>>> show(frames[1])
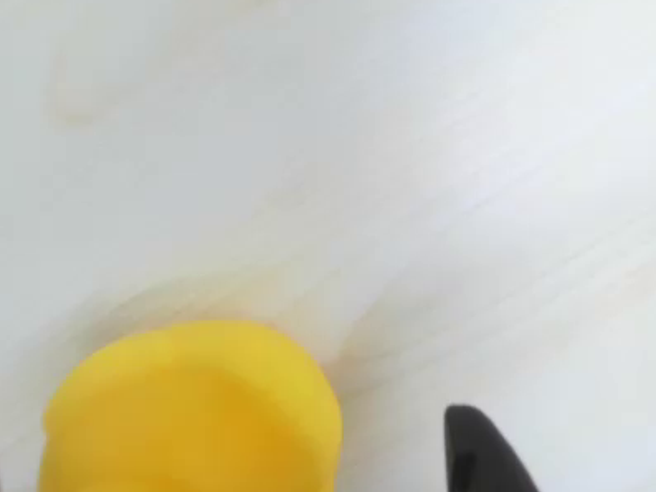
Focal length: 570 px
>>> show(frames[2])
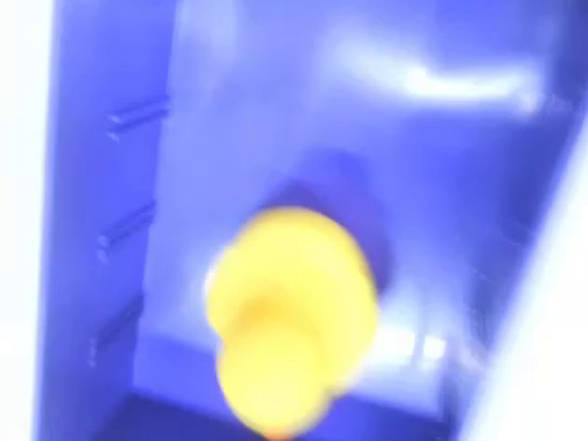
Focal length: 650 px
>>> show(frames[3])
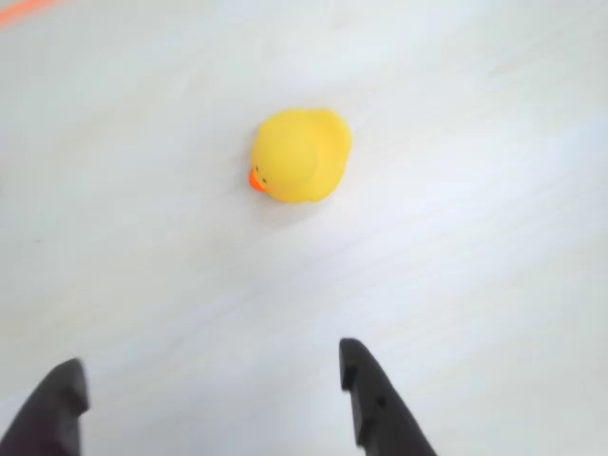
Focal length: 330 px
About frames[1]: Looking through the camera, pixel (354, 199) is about 0.137 m away.
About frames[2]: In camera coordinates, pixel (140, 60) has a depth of 0.213 m.
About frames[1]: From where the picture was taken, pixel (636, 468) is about 0.137 m away.
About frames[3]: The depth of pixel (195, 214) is 0.214 m.
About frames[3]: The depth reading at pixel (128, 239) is 0.212 m.
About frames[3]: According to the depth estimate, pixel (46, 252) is 0.211 m from the camera.
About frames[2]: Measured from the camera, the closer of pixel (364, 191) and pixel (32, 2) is pixel (364, 191).
